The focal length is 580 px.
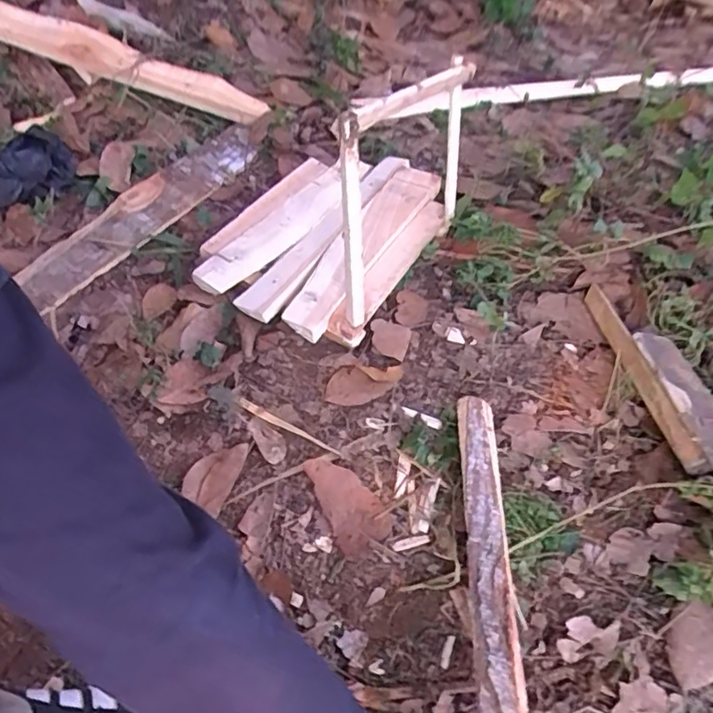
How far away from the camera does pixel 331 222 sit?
0.853 m

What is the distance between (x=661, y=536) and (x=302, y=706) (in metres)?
0.433

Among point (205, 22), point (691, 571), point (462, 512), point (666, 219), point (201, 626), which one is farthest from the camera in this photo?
point (205, 22)

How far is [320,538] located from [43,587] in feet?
1.236

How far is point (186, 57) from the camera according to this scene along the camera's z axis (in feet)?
3.580

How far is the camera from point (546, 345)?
0.739 m

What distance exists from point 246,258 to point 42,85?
1.832ft

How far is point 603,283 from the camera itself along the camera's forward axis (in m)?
0.780

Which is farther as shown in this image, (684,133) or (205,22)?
(205,22)

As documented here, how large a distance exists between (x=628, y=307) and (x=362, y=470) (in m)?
0.420

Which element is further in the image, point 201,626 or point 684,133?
point 684,133

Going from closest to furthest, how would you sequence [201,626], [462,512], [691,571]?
[201,626], [691,571], [462,512]

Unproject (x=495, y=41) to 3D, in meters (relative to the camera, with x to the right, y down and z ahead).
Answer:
(0.320, -0.725, 1.332)

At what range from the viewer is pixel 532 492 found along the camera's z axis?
1.993ft

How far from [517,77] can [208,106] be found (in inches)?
23.70

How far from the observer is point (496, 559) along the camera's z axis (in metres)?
0.533

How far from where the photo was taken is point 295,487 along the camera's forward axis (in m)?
0.624

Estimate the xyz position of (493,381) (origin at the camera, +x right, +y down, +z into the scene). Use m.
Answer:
(0.168, 0.030, 0.710)

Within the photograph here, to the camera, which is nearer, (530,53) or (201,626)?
(201,626)

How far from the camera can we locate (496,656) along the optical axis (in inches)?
18.51

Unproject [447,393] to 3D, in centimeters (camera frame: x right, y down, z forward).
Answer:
(11.0, 4.5, 70.2)

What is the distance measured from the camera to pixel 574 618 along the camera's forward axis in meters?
0.522

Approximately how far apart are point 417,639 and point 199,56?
107.0cm
